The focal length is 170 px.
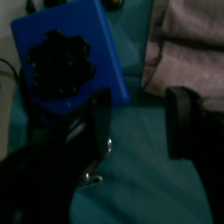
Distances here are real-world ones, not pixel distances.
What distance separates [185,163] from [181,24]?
0.163 m

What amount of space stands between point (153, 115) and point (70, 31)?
0.423 feet

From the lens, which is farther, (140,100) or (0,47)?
(0,47)

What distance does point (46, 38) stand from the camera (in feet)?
0.584

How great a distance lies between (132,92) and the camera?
0.208 m

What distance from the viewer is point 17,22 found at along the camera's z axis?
20.9cm

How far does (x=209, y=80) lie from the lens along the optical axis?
181mm

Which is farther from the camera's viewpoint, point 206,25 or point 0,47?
point 0,47

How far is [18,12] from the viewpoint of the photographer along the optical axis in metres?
0.262

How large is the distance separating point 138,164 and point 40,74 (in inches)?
5.45

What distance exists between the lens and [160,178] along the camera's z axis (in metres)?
0.186

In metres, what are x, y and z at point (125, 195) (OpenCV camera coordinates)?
(0.016, 0.096, 0.194)

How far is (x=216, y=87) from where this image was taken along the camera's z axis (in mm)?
178

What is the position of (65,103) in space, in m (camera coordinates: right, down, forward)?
(-0.047, -0.008, 0.191)

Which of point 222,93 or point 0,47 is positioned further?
point 0,47

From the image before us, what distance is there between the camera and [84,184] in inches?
8.16

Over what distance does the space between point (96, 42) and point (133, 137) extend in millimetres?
114
